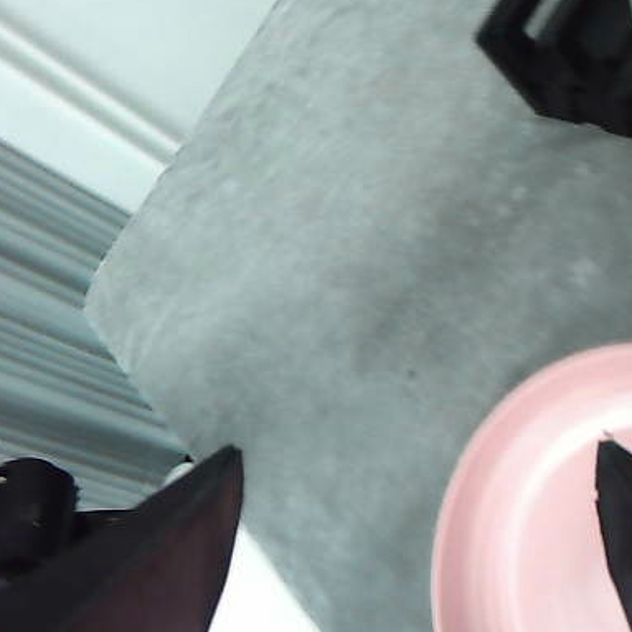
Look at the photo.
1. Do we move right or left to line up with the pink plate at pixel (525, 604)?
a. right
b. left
a
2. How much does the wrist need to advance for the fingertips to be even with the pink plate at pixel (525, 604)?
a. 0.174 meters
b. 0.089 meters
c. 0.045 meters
a
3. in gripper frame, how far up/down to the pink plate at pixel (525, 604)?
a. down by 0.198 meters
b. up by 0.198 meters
a
